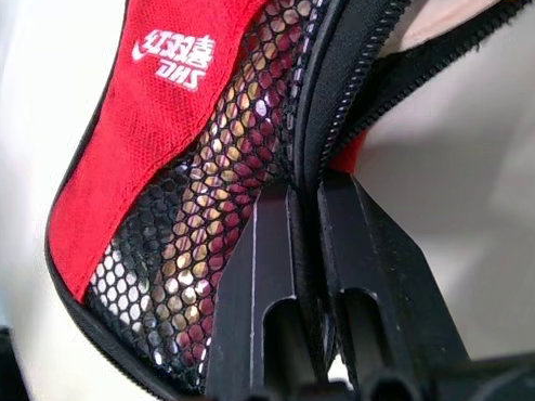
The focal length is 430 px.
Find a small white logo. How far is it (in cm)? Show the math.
Position in the image: (184, 55)
Edges: (162, 77), (181, 33)
Size in pixels = sqrt((181 - 162)^2 + (77 - 33)^2) = 48 px
True size ≈ 1.3 cm
Distance = focal length * true size / size in pixels = 430 * 1.3 / 48 = 11.6 cm
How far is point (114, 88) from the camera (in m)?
0.140
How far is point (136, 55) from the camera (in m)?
0.134
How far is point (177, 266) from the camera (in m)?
0.108
